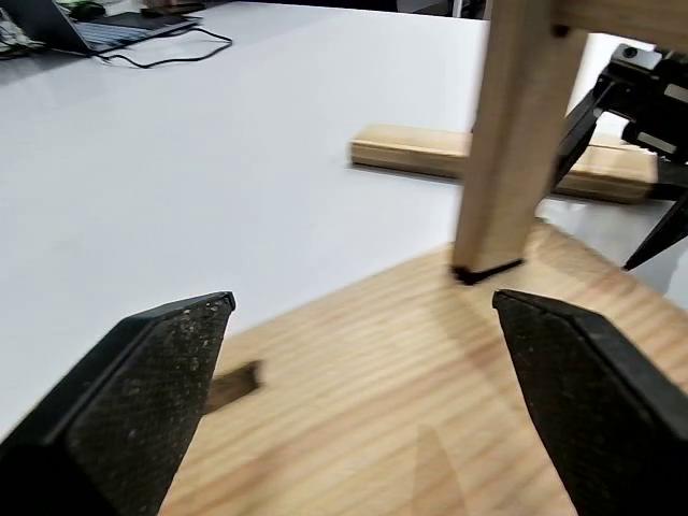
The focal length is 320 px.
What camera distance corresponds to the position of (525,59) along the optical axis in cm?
10.9

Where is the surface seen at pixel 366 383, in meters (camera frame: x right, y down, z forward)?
(0.005, 0.042, 0.130)

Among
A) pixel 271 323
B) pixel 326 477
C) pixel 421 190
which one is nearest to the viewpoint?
pixel 326 477

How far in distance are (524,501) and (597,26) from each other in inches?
5.78

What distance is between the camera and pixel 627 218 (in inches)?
8.19

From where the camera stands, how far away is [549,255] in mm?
175

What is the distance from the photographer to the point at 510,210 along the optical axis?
146 mm

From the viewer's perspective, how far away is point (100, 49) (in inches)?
22.80

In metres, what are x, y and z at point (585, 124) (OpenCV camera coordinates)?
(0.136, -0.090, 0.190)

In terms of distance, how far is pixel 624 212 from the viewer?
21.4cm

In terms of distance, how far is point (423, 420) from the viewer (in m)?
0.12

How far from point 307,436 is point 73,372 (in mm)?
84

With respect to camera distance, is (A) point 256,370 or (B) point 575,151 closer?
(A) point 256,370

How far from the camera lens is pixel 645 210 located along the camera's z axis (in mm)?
213

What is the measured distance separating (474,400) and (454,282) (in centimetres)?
6.1

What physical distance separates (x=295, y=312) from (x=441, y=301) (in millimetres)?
71

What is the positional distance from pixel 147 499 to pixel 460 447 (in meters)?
0.09

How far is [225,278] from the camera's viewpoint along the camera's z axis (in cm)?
19.8

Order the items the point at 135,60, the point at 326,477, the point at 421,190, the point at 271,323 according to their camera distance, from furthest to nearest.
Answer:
1. the point at 135,60
2. the point at 421,190
3. the point at 271,323
4. the point at 326,477

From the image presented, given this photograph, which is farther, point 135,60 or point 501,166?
point 135,60

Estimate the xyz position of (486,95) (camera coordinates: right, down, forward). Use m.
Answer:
(0.050, -0.068, 0.122)

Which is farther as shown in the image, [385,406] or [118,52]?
[118,52]

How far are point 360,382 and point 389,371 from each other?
0.041ft
